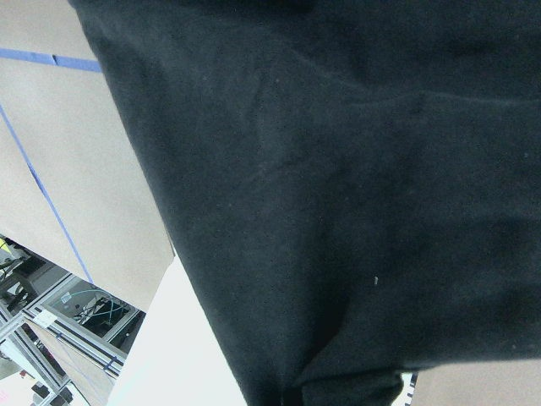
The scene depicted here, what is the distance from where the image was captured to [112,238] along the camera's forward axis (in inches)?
20.59

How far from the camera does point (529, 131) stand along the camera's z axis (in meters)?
0.194

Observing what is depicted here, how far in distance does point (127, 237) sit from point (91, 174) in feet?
0.300

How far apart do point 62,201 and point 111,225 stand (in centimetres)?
9.5

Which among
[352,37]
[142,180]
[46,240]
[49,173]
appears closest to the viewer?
[352,37]

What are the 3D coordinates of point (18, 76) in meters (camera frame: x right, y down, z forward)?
(-0.268, -0.132, 0.412)

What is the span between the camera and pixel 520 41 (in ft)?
0.588

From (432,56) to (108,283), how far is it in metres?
0.591

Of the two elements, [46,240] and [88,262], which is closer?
[88,262]

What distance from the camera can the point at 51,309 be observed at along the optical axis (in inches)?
52.86

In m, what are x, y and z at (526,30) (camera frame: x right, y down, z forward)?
(0.116, -0.078, 0.177)

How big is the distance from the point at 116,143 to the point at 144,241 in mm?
140

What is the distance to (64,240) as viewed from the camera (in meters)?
0.624

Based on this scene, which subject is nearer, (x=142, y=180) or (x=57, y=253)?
(x=142, y=180)

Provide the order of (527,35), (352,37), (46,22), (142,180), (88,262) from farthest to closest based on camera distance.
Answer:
(88,262)
(142,180)
(46,22)
(352,37)
(527,35)

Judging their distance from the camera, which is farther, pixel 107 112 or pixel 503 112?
pixel 107 112

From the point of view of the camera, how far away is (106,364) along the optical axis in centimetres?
115.9

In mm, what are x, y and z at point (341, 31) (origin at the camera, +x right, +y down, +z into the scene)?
(37, -89, 206)

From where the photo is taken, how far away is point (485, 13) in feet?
0.587

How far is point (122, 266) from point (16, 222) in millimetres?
287

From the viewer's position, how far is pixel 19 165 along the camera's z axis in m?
0.542

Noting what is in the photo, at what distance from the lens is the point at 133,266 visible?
21.17 inches

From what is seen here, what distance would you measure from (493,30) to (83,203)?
481 millimetres
